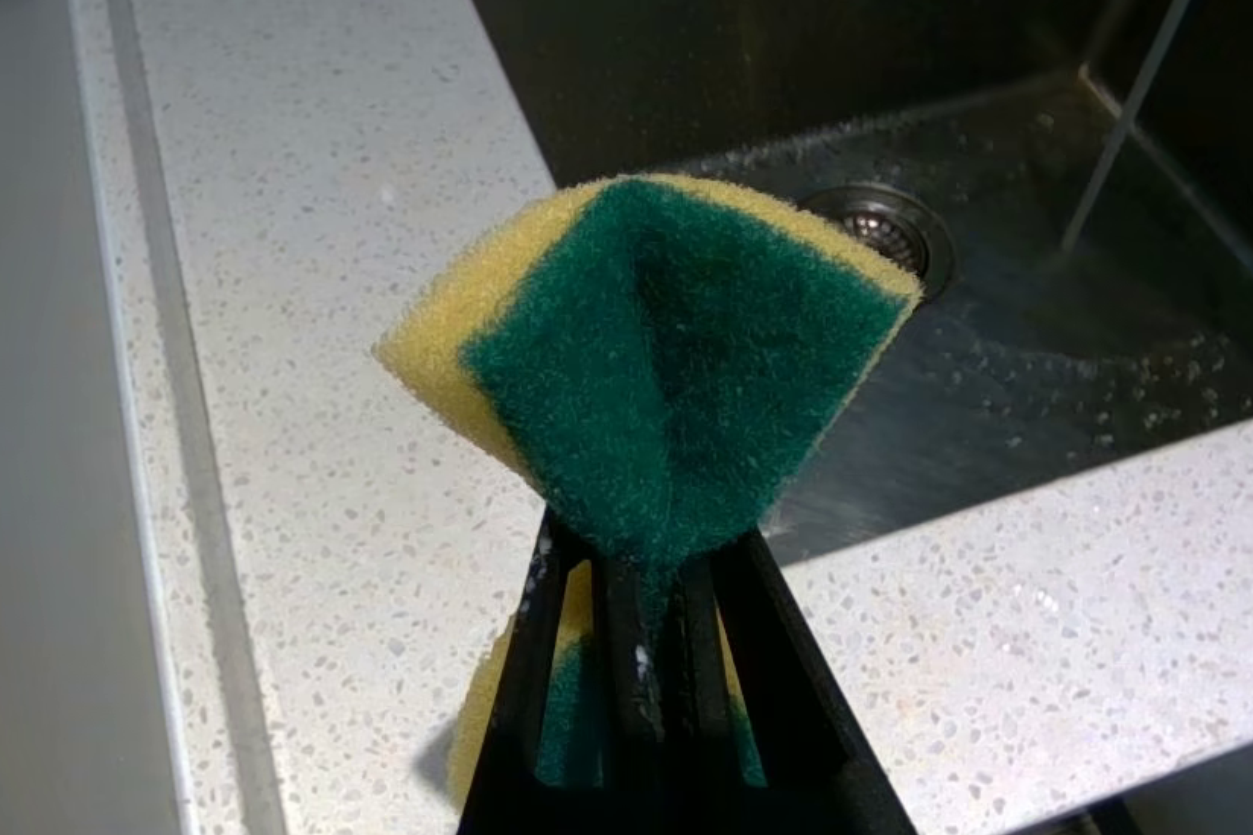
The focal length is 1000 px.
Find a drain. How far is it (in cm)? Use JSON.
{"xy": [876, 212], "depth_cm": 68.3}
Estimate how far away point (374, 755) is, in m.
0.302
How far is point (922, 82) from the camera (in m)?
0.712
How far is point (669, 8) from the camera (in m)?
0.615
